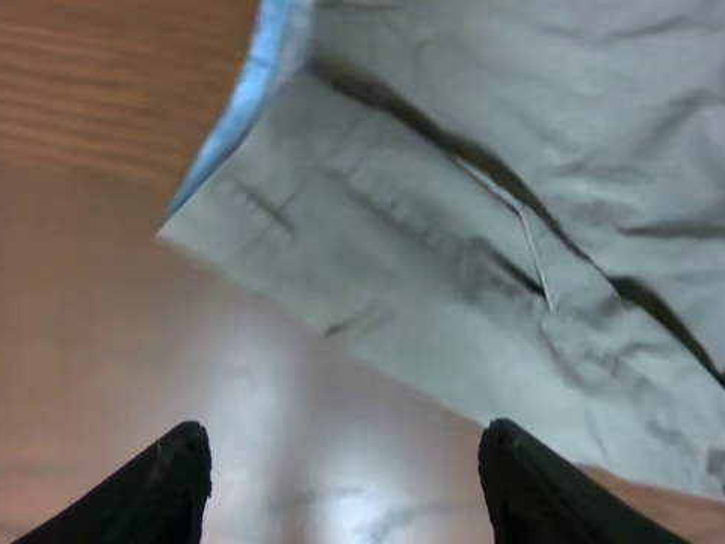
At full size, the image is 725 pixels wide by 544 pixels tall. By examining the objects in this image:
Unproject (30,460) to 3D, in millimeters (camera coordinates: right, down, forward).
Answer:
(-211, 120, 301)

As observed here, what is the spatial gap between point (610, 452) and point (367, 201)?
0.242 m

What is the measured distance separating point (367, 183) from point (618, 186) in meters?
0.159

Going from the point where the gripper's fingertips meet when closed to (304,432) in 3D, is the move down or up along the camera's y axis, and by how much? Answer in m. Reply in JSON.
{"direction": "down", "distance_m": 0.071}

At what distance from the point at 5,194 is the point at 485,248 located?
11.35 inches

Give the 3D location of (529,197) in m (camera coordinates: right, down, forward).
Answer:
(0.103, -0.046, 0.308)

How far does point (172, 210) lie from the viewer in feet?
0.943

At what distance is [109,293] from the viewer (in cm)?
29.1

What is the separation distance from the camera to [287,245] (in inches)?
11.71

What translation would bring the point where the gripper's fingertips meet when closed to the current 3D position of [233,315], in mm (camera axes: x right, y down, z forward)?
(-76, -7, 206)

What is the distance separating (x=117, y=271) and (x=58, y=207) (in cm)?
4.9

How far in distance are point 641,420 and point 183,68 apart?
0.372 metres

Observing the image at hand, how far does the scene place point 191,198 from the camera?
0.287 m

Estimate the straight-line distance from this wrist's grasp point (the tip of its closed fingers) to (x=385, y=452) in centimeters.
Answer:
24.7

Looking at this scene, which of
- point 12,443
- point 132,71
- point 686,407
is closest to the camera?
point 132,71

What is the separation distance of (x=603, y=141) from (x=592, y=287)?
9.2 cm

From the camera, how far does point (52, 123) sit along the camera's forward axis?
0.272m

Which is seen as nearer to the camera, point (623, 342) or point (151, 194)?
point (151, 194)

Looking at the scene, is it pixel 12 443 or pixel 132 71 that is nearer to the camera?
pixel 132 71

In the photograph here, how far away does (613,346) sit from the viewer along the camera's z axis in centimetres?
33.1

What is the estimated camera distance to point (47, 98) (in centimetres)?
27.0

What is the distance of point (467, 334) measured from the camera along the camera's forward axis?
12.54 inches

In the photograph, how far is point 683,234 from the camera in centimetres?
32.3

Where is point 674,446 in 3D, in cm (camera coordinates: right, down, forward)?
(21.8, 12.2, 34.8)

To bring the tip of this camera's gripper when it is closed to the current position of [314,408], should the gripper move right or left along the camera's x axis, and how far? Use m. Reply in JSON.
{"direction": "left", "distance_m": 0.027}

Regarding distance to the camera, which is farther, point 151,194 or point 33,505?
point 33,505

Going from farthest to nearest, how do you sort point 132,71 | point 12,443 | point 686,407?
point 686,407 → point 12,443 → point 132,71
